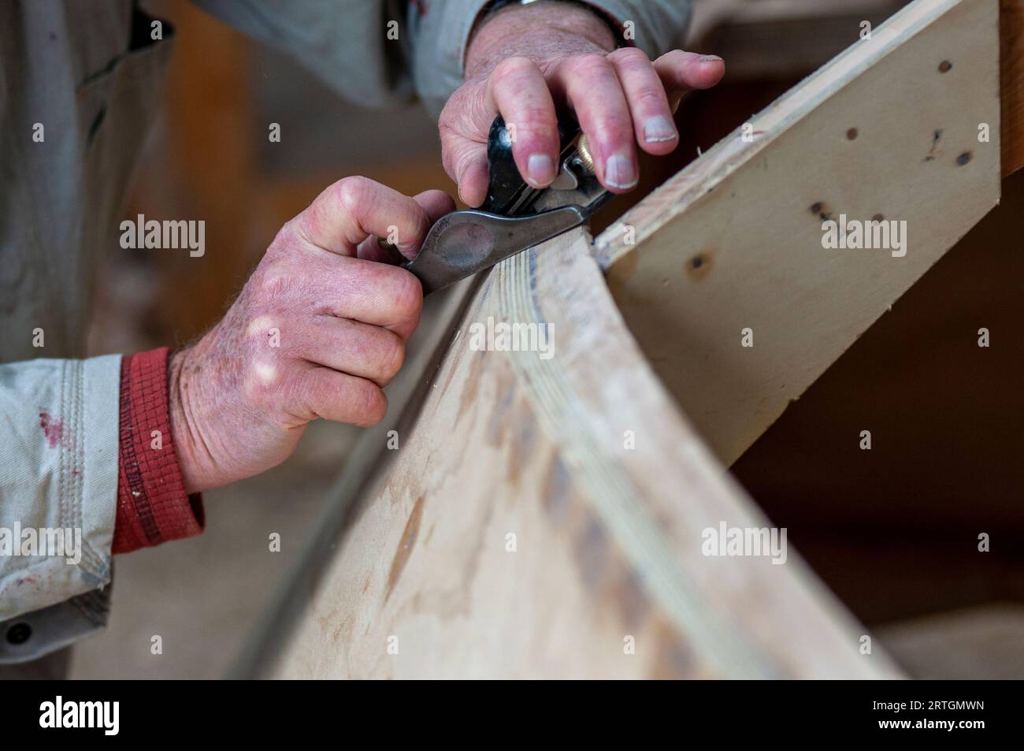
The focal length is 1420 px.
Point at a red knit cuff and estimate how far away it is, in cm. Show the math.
Location: (150, 462)
Endpoints: (142, 354), (157, 544)
Span in pixels = √((157 − 142)² + (544 − 354)²) = 191 px
Real span ≈ 7.8 cm
Depth = focal length × real span ÷ span in pixels = 1420 × 7.8 ÷ 191 = 58.0 cm
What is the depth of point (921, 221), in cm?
50.4
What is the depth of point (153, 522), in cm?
59.0
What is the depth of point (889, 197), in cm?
49.4
